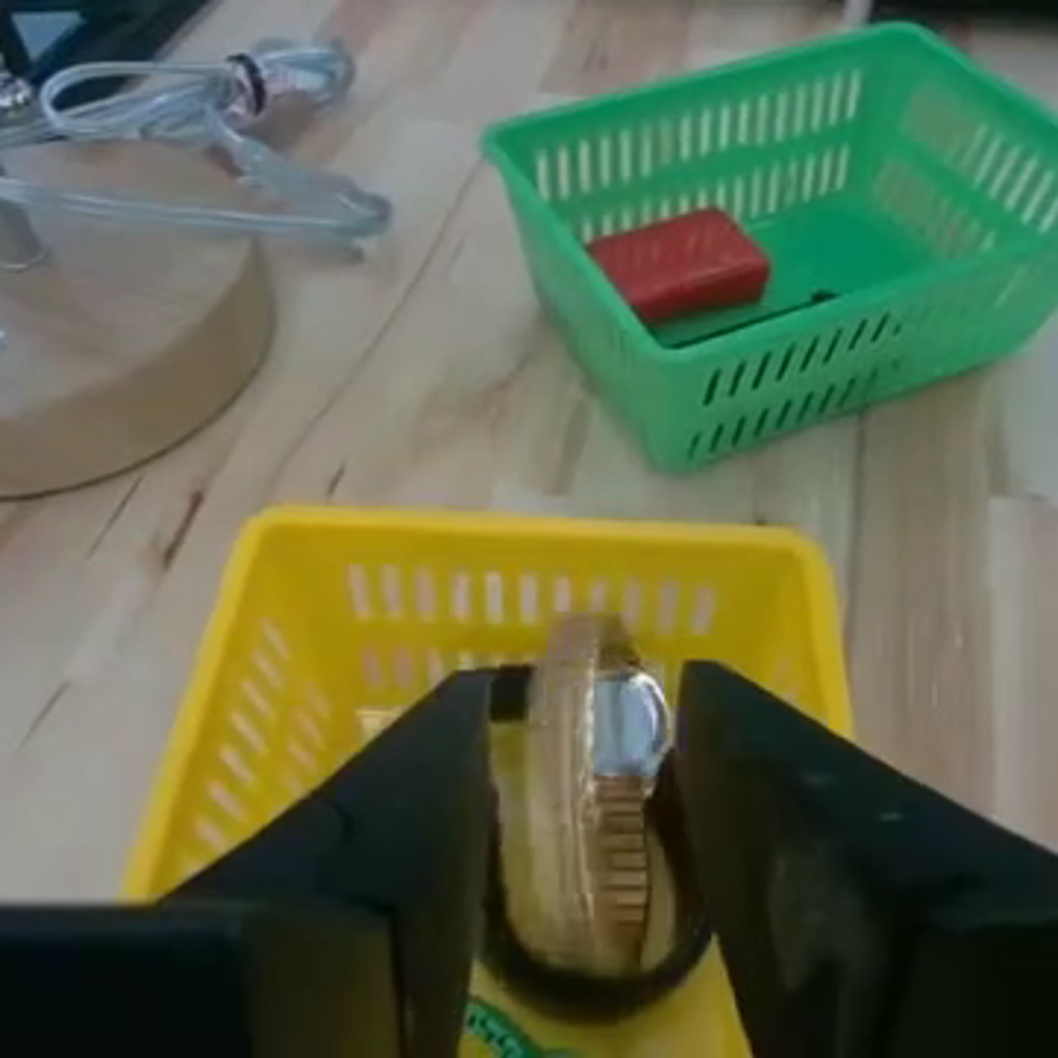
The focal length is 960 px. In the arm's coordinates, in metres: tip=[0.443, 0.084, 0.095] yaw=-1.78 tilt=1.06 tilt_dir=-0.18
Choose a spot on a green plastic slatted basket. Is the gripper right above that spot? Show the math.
Green plastic slatted basket: pixel (809, 218)
Spot straight below the gripper: (593, 788)
Error right in the image ≈ 0.091 m
Error up in the image ≈ 0.246 m
Image right, in the arm's axes = (cos(yaw), sin(yaw)) = (cos(-1.78), sin(-1.78)) = (-0.208, -0.978)
Image up, in the arm's axes = (-sin(yaw), cos(yaw)) = (0.978, -0.208)
Move = error right × image right + error up × image up = 0.091 × (-0.208, -0.978) + 0.246 × (0.978, -0.208) = (0.222, -0.140) m
New position = tip + move = (0.443, 0.084) + (0.222, -0.140) = (0.665, -0.056) m
Distance to move = √(0.222² + (-0.140)²) = 0.262 m
Lined up (within 0.02 m)? 0.262 ≥ 0.02, so no
